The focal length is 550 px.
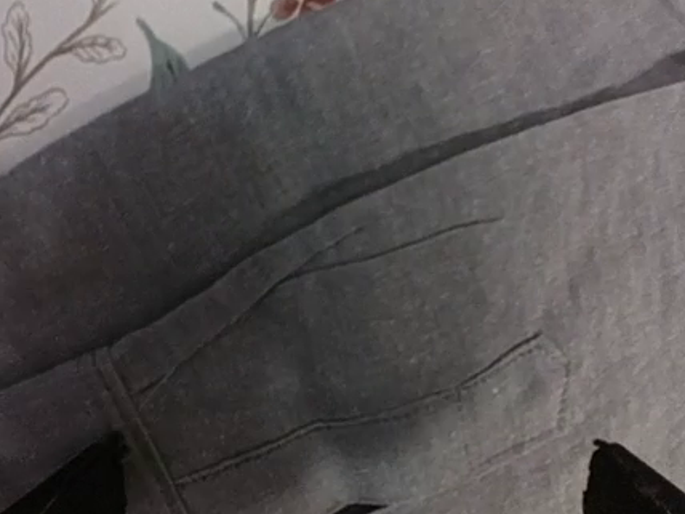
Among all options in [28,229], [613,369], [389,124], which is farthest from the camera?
[613,369]

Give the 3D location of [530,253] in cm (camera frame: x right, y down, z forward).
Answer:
(4.3, 0.0, 12.1)

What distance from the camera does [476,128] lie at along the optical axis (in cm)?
11.7

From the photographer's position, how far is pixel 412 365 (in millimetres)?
116

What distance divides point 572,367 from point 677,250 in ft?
0.15

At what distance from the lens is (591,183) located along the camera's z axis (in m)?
0.12

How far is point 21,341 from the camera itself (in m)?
0.09

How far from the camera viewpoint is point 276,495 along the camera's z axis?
11.2 cm

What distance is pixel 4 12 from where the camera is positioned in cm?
8.6

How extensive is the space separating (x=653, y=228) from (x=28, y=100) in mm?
151

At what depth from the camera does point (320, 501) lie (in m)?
0.12

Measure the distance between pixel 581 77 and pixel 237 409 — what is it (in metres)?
0.11

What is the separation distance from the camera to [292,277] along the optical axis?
4.22 inches

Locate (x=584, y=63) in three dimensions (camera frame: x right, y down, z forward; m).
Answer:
(0.062, -0.048, 0.123)

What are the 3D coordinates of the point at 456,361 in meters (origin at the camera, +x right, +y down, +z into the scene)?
(0.025, 0.023, 0.119)

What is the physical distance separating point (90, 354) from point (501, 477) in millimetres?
101

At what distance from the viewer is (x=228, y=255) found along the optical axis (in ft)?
0.34

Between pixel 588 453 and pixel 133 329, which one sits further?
pixel 588 453

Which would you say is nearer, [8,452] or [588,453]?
[8,452]

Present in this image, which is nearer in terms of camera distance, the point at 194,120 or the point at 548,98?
the point at 194,120

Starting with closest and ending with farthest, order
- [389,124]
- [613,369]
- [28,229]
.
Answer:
[28,229], [389,124], [613,369]

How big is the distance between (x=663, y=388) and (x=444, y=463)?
0.239ft

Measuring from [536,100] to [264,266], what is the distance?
75mm
